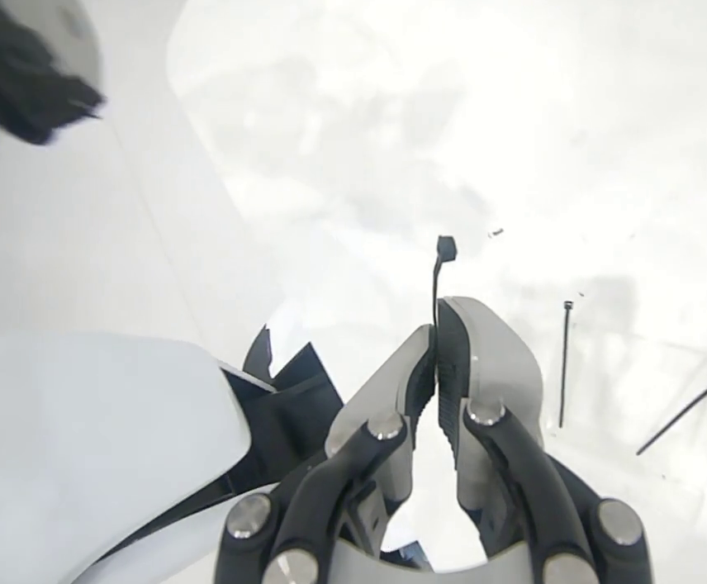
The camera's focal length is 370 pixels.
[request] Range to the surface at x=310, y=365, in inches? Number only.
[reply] 31.0
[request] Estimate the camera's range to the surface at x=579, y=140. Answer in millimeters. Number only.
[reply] 229
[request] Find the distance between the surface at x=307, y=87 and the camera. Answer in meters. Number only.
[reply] 0.389
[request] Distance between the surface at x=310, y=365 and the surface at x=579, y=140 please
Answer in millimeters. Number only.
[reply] 657
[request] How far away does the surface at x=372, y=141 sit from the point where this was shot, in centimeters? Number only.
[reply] 33.9
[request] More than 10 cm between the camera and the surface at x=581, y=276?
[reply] yes
